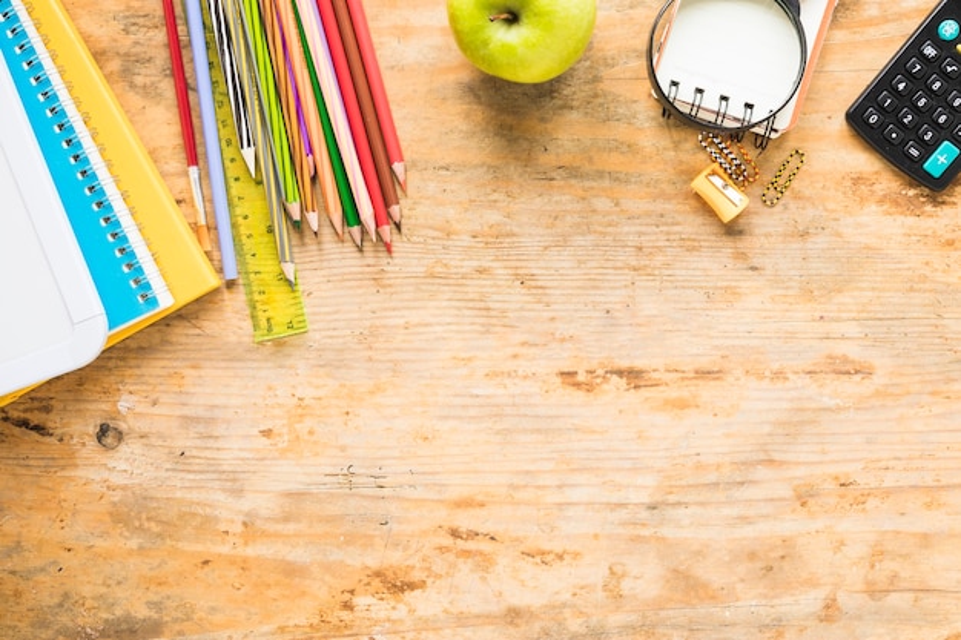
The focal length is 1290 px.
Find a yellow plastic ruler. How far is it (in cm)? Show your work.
Location: (254, 229)
Endpoints: (204, 11), (281, 336)
Size in the image = sqrt((281 - 204)^2 + (336 - 11)^2) = 334 px
Real size: about 16.5 cm
Distance from the camera = focal length * real size / size in the image = 1290 * 16.5 / 334 = 63.7 cm
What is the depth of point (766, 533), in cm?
63.7
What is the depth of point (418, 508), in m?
0.639
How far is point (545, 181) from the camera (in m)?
0.636
